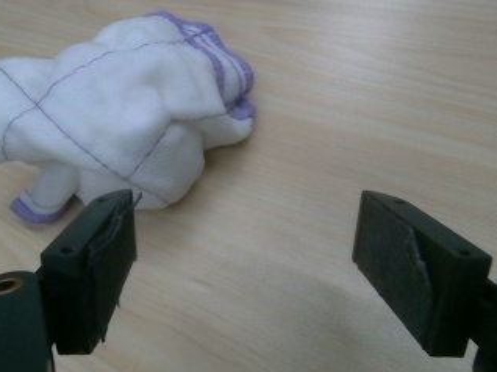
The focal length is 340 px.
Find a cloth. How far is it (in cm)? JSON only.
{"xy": [110, 110], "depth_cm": 12.8}
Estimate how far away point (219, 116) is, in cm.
14.5
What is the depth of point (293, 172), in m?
0.159
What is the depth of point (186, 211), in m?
0.157
